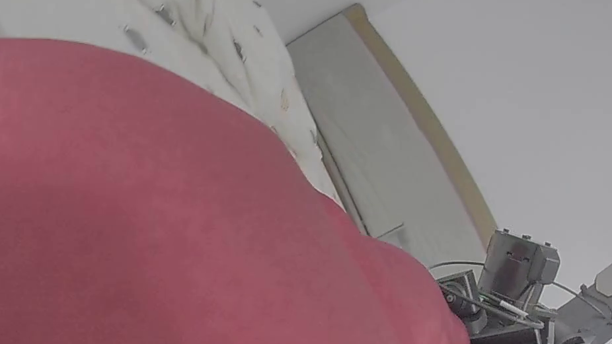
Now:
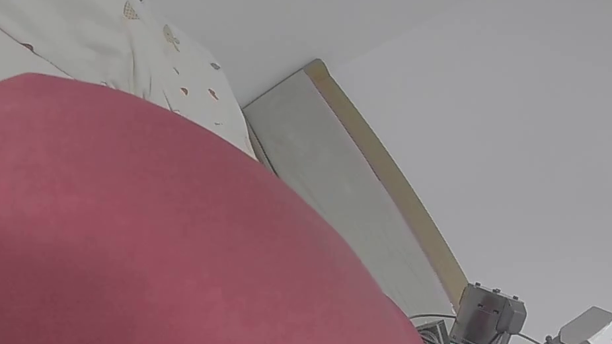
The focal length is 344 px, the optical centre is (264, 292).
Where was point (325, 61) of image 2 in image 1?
[364, 5]
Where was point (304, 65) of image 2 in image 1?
[343, 8]
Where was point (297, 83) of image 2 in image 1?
[336, 26]
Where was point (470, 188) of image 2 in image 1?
[508, 144]
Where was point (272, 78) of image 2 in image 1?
[310, 20]
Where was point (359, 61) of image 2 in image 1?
[399, 8]
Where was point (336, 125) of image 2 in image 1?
[377, 71]
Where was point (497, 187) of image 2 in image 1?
[535, 145]
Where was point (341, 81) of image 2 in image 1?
[379, 27]
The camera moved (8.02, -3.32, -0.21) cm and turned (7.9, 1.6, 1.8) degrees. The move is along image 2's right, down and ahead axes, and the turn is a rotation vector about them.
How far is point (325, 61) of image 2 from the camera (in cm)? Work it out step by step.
Match in image 1: (364, 5)
Lens distortion: too large to triangulate
Depth ≈ 125.6 cm
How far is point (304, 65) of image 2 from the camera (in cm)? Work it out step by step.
Match in image 1: (343, 8)
Lens distortion: too large to triangulate
Depth ≈ 124.0 cm
